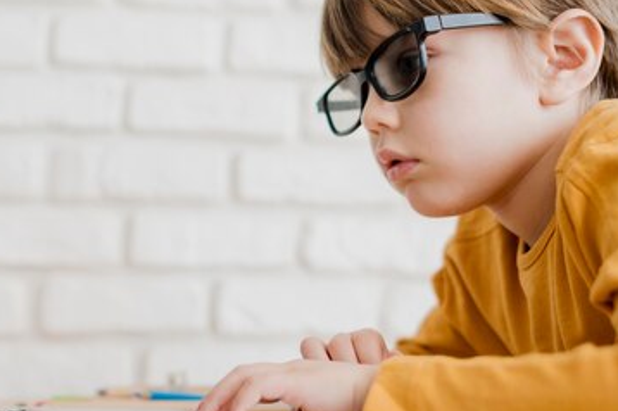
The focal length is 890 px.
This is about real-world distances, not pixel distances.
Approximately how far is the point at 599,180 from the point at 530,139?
250 millimetres

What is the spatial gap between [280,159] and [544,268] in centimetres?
60

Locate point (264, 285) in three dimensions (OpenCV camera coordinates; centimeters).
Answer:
(-7, 12, 136)

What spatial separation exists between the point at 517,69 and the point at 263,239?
1.95 ft

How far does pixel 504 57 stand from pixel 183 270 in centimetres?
65

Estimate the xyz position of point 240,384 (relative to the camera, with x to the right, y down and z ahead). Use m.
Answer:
(-0.05, 0.13, 0.65)

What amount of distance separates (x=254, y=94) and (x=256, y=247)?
0.24 m

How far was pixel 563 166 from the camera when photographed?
67 cm

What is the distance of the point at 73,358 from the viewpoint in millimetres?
1309

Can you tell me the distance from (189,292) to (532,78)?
663 millimetres

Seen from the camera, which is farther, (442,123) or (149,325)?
(149,325)

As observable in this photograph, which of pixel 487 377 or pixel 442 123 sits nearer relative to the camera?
pixel 487 377

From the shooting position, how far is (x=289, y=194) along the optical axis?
4.52 feet

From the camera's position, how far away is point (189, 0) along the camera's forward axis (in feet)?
4.64

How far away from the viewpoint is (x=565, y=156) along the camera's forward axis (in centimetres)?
68

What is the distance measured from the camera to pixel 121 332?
133cm

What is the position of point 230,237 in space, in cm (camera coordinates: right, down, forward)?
(-12, 5, 136)

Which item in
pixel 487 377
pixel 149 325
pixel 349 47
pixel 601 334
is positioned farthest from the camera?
pixel 149 325

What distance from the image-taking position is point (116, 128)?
137 centimetres

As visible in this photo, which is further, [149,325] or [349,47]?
[149,325]

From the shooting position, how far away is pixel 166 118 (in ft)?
4.53

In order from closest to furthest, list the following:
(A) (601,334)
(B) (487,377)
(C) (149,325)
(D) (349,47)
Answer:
1. (B) (487,377)
2. (A) (601,334)
3. (D) (349,47)
4. (C) (149,325)

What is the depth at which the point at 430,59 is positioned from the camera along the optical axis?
2.80 feet
